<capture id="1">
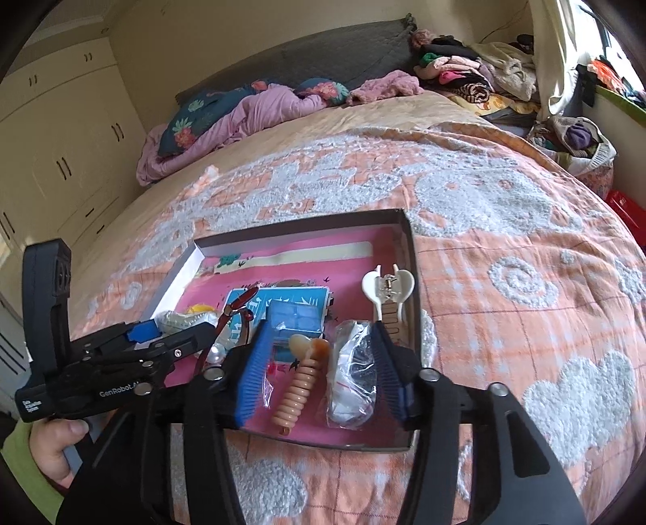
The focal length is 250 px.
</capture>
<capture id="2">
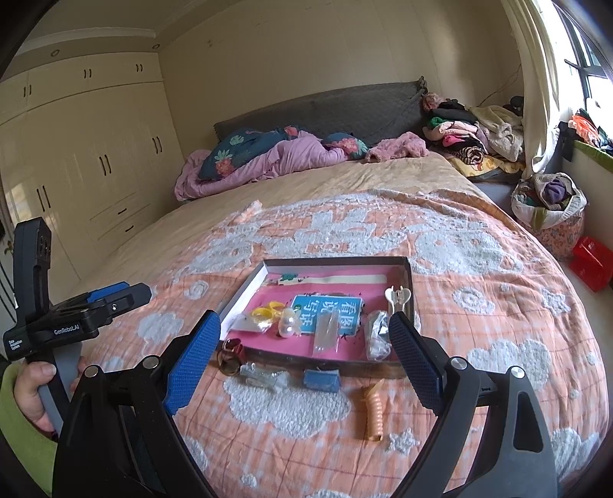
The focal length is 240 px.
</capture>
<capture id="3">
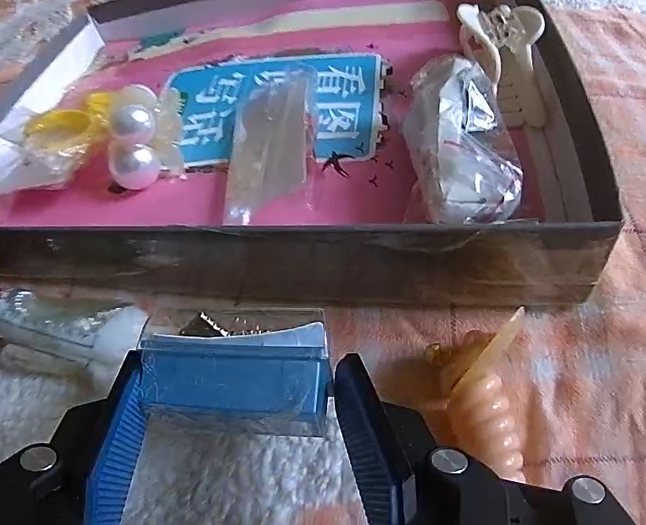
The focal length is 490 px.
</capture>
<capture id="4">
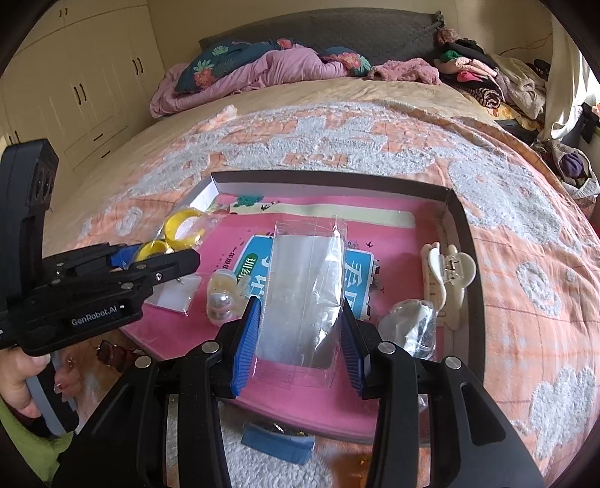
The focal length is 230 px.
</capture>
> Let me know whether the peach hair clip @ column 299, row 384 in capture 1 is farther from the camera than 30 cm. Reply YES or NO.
NO
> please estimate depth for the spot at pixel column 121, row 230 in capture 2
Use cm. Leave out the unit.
184
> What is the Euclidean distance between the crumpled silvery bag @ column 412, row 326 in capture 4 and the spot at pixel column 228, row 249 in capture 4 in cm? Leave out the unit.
18
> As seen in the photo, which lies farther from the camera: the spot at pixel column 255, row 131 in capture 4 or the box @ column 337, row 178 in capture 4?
spot at pixel column 255, row 131 in capture 4
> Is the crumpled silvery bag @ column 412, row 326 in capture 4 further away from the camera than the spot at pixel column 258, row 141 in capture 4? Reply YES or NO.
NO
